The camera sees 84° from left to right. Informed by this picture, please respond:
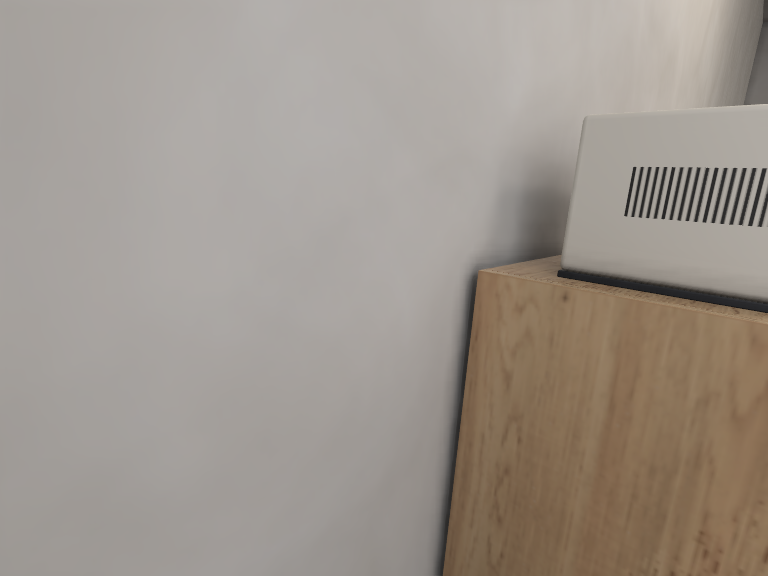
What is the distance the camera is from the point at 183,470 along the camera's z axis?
1.085 feet

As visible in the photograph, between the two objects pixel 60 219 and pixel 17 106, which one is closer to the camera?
pixel 17 106

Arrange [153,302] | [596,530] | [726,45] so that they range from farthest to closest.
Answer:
1. [726,45]
2. [596,530]
3. [153,302]

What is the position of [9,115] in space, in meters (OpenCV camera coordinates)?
(-0.192, -0.088, 0.217)

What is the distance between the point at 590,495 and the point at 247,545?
0.418 metres

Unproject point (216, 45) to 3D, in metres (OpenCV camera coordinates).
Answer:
(-0.114, -0.165, 0.288)

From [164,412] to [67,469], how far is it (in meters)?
0.062

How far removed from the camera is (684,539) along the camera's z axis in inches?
18.86

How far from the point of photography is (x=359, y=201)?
420mm

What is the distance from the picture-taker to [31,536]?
26.1 centimetres

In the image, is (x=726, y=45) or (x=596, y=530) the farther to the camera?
(x=726, y=45)

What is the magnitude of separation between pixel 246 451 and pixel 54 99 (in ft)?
0.953

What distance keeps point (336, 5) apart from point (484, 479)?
630mm

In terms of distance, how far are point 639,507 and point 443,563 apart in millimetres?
388

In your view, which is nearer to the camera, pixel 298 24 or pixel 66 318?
pixel 66 318

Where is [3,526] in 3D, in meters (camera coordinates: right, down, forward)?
(-0.223, 0.140, 0.249)

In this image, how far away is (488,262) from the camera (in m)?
0.658

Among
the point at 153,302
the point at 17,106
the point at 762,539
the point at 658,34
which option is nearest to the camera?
the point at 17,106

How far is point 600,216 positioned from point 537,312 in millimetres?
148

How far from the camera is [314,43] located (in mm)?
346

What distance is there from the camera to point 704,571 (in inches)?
18.51

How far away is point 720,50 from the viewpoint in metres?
2.177

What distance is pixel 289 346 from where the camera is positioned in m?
0.388
